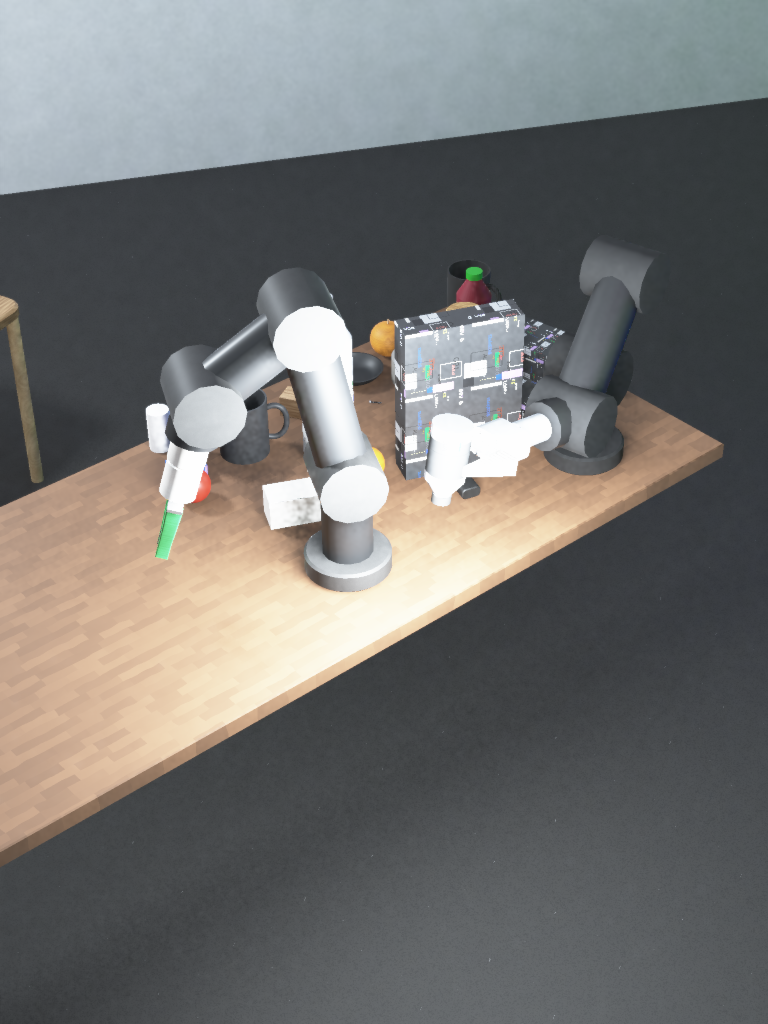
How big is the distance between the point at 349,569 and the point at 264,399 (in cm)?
42.2

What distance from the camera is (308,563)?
9.014 feet

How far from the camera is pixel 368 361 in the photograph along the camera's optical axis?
325.6cm

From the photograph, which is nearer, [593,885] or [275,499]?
[275,499]

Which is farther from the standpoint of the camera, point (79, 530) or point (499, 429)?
point (79, 530)

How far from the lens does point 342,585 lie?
2.727 meters

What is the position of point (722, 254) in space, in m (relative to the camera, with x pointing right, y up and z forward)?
(0.937, 0.713, 4.884)

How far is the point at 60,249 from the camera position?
195.09 inches

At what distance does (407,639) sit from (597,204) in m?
2.007

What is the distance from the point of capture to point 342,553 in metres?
2.727

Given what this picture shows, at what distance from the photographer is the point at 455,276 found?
3.363 metres

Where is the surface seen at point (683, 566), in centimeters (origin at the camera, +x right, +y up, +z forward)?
(64.1, -11.7, 377.7)

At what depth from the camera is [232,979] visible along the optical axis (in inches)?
114.80

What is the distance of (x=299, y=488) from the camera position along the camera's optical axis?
2.870 m

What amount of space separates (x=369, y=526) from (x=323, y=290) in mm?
411

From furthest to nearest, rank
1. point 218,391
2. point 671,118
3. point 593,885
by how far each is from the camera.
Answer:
point 671,118 → point 593,885 → point 218,391

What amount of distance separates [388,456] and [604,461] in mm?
369
